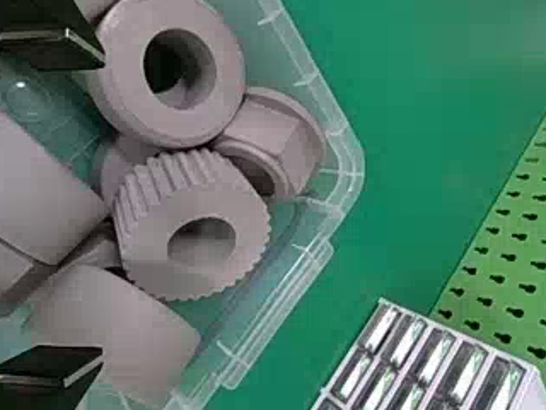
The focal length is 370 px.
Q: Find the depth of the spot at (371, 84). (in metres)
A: 0.499 metres from the camera.
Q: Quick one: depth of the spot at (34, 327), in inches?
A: It's about 8.2 inches away.
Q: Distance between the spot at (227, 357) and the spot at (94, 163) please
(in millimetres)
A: Looks like 181 millimetres.
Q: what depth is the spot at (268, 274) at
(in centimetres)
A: Approximately 29.2 centimetres.
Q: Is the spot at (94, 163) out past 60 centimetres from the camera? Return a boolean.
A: False
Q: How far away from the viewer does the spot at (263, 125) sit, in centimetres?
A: About 27.2 centimetres.
